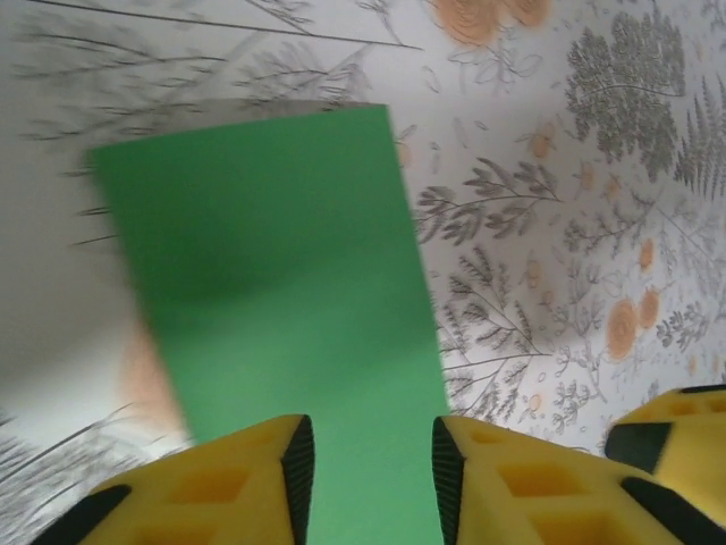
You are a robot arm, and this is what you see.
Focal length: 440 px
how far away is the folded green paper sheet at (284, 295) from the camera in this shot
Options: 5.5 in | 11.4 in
5.5 in
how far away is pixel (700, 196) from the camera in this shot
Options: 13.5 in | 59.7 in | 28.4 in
13.5 in
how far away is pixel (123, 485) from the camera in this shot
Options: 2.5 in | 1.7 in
2.5 in
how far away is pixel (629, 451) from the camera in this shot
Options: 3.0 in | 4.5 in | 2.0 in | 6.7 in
6.7 in
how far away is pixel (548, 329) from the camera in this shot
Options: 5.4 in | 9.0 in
9.0 in
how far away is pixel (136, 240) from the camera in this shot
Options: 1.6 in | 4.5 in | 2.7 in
4.5 in
